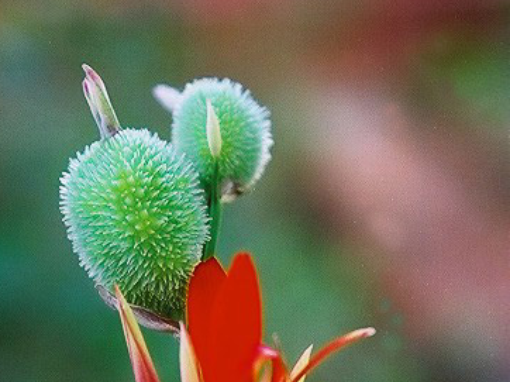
The direct distance between the red petal near 231,355 and the green seed pod near 135,217 works out to 0.024 m.
The distance from the camera to the green seed pod near 135,217 is 0.265 m.
The red petal near 231,355 appears at a camera distance of 0.265 m.
